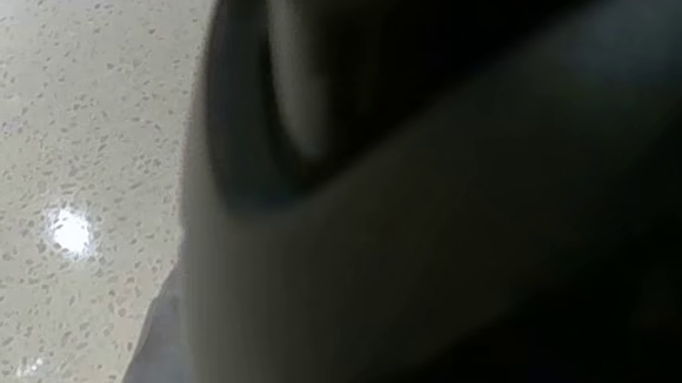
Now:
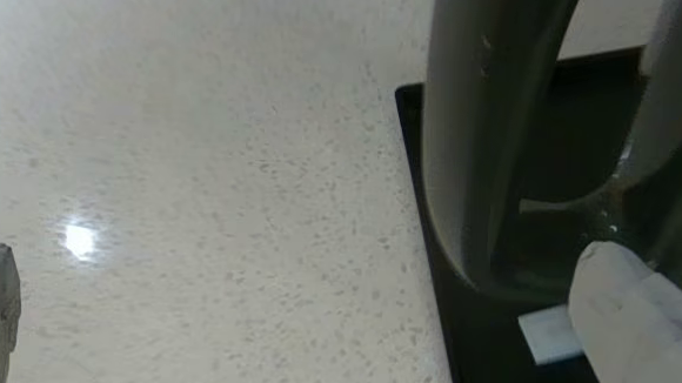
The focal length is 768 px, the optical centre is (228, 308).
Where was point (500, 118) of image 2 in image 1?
moved
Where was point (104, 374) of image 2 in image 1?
out of view
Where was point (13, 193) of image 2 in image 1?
out of view
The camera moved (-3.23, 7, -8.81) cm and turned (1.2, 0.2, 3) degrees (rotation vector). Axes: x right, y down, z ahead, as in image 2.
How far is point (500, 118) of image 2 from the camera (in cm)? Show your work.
In image 1: it moved, so can't triangulate
Depth by eye ≈ 15.2 cm
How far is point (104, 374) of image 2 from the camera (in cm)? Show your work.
In image 1: out of view, so can't triangulate
Depth by eye ≈ 34.4 cm
